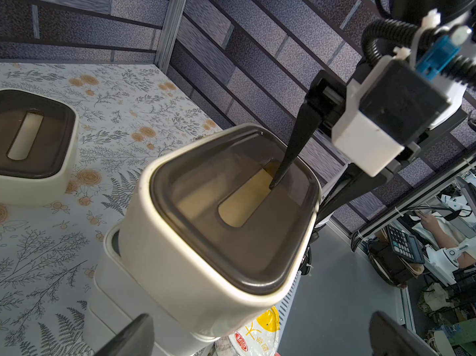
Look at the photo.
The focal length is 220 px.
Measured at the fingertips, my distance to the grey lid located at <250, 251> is 5.2 centimetres.
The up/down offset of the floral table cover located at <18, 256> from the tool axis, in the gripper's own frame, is 12.8 centimetres down.
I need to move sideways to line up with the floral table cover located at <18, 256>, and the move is 34.5 centimetres left.
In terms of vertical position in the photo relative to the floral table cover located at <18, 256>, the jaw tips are further down.
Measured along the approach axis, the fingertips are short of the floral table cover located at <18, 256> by 18.7 centimetres.
